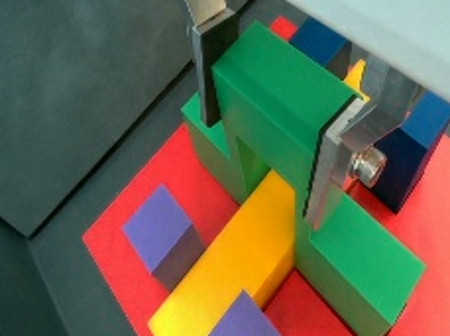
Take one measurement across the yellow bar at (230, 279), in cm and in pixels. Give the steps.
True span: about 4.5 cm
Endpoints: (202, 258), (264, 305)
Span in pixels = sqrt((264 - 202)^2 + (305 - 258)^2) = 78 px
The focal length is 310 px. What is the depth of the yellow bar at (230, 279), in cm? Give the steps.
Depth = focal length * true span / span in pixels = 310 * 4.5 / 78 = 17.9 cm
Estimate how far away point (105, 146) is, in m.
0.328
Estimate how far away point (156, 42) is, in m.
0.335
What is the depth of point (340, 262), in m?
0.166
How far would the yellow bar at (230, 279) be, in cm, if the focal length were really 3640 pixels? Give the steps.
Depth = focal length * true span / span in pixels = 3640 * 4.5 / 78 = 210.0 cm
